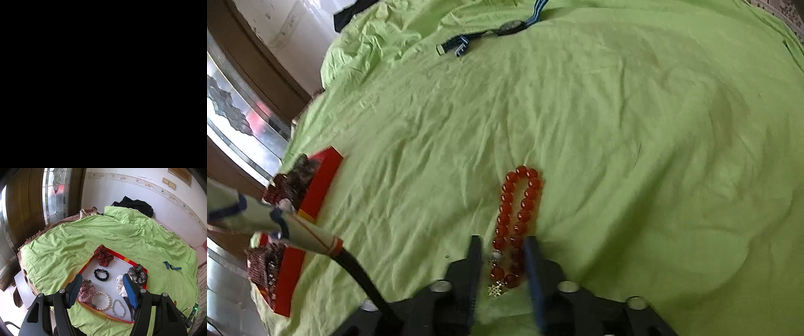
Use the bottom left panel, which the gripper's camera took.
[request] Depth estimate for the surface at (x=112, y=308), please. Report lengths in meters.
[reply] ~0.222 meters
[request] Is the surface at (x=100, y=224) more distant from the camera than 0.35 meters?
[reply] yep
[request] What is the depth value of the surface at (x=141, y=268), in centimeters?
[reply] ~31.4 centimeters
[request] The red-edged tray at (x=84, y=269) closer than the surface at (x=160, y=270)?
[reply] yep
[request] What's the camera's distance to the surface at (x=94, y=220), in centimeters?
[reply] ~58.5 centimeters
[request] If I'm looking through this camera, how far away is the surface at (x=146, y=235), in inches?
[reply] ~21.9 inches
